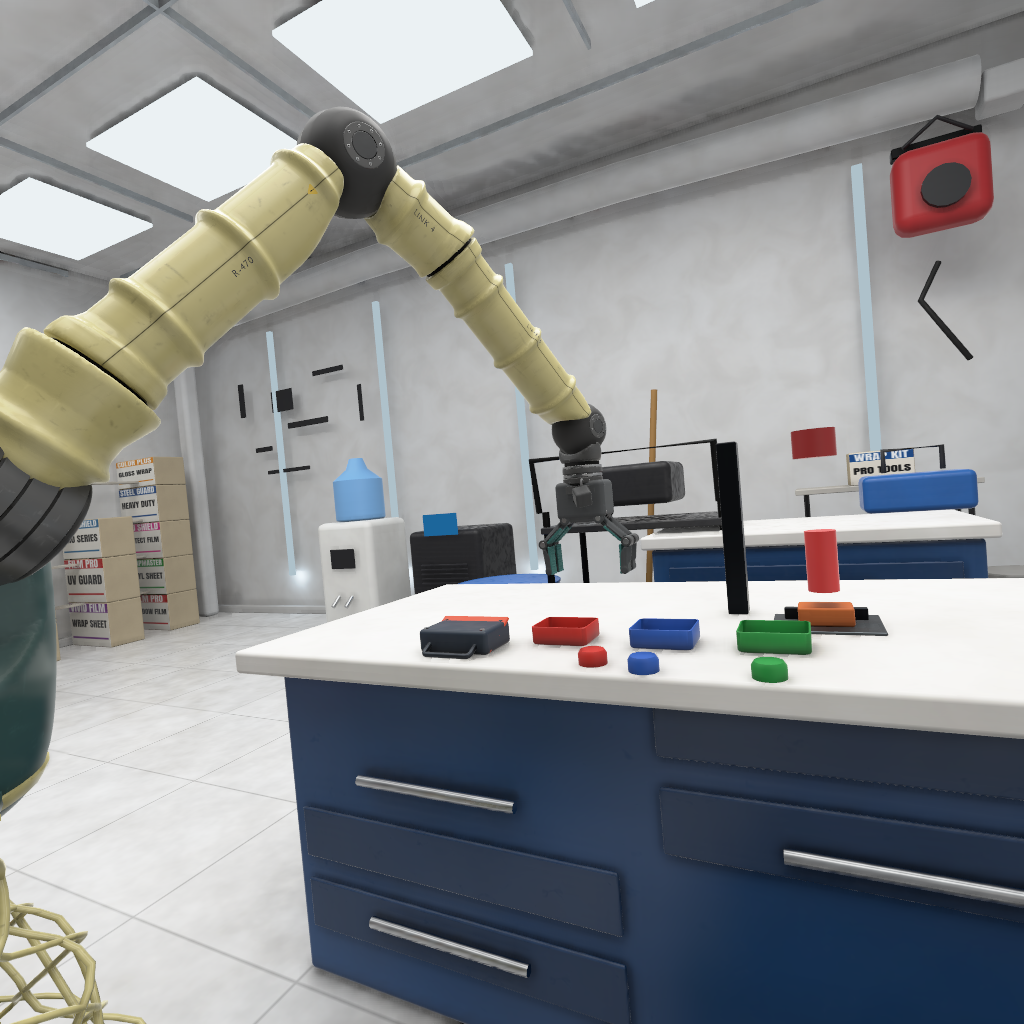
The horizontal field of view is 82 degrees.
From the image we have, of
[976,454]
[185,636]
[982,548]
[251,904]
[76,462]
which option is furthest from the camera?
[185,636]

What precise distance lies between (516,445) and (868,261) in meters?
2.787

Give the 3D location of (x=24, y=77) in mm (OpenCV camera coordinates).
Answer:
(-2726, -2430, 3305)

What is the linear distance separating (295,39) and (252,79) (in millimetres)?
522

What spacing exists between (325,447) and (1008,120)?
18.778 feet

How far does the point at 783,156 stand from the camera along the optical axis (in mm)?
3857

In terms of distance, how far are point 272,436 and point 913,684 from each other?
648.2cm

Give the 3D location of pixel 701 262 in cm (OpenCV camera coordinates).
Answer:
(138.6, -182.5, 432.4)

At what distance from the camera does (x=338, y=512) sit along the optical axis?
168.95 inches

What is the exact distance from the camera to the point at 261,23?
308.0cm

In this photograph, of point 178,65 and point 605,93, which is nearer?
point 178,65

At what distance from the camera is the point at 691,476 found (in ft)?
14.605

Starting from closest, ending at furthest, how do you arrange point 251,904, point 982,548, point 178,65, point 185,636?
1. point 251,904
2. point 982,548
3. point 178,65
4. point 185,636

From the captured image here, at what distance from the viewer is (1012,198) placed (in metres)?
3.527

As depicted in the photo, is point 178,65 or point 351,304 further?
point 351,304

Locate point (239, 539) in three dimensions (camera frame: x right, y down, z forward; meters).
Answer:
(-3.087, 0.312, 6.696)

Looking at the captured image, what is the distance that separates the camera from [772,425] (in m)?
4.183

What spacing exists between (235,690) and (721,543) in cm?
300.2

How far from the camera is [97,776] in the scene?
8.242 feet

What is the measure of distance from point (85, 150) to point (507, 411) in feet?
11.244

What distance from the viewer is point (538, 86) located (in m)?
3.738

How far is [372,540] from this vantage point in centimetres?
414.2

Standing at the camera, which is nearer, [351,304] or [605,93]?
[605,93]
